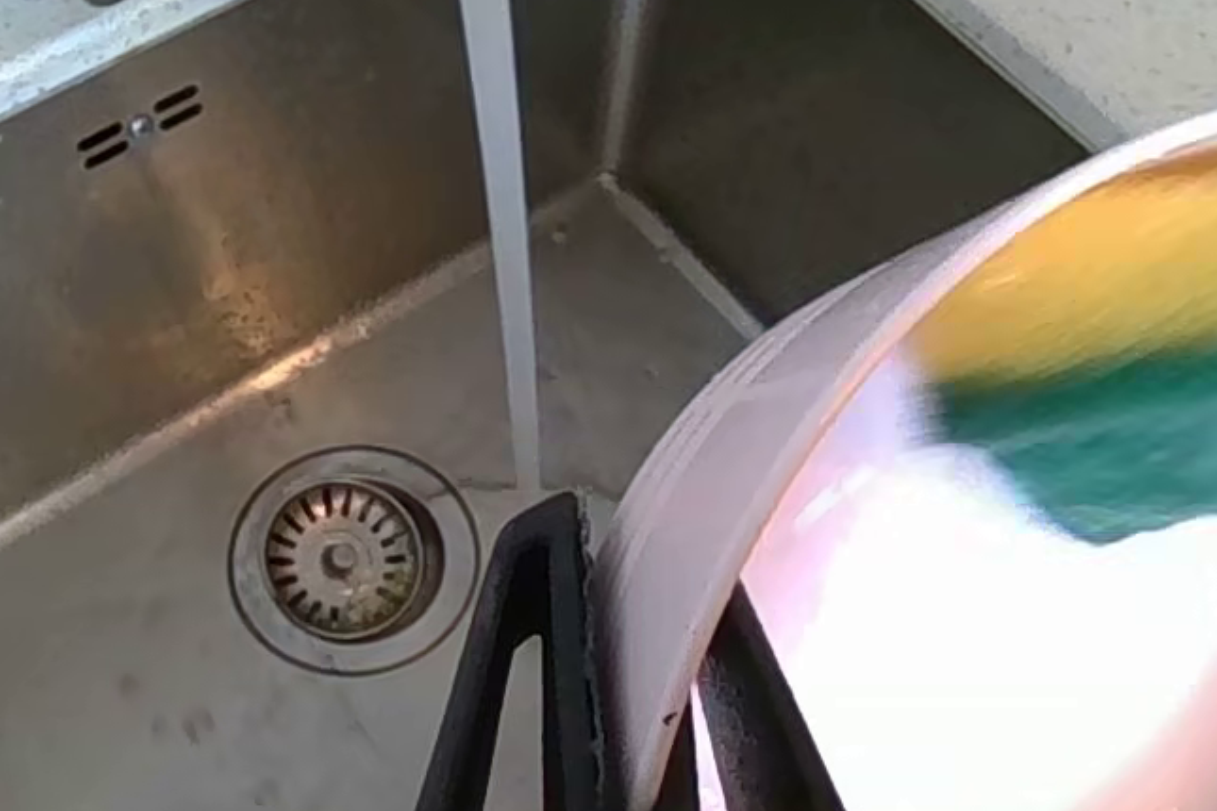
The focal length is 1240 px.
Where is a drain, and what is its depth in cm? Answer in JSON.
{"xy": [359, 544], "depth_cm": 58.0}
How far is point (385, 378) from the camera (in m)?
0.615
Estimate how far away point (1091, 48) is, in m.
0.409
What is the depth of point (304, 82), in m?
0.481
